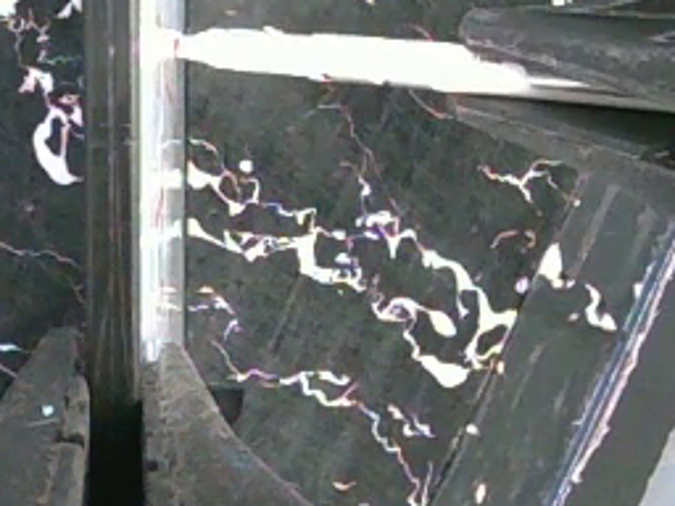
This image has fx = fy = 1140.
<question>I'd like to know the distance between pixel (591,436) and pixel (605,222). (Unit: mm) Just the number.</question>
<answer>91</answer>
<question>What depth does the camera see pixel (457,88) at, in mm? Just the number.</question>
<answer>251</answer>
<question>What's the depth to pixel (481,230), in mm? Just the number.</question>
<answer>436</answer>
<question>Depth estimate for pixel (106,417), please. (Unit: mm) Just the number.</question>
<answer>114</answer>
